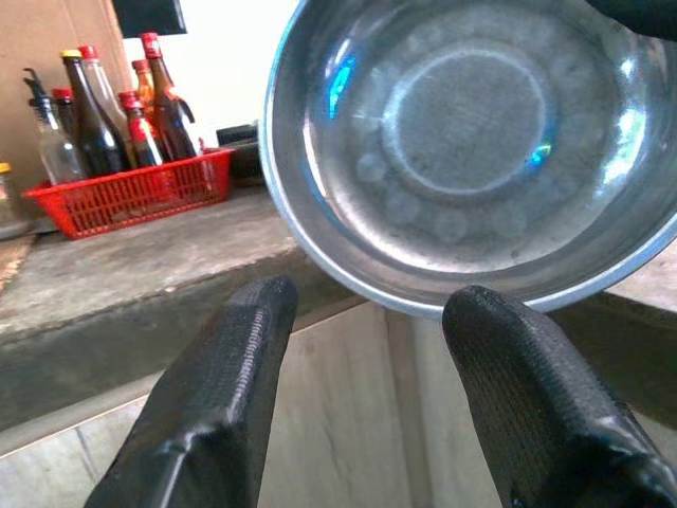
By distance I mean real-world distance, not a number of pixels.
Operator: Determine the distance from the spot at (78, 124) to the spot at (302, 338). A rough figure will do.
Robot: 508 mm
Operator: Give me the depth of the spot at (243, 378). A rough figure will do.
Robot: 62 mm
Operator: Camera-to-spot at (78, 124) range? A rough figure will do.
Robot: 666 mm
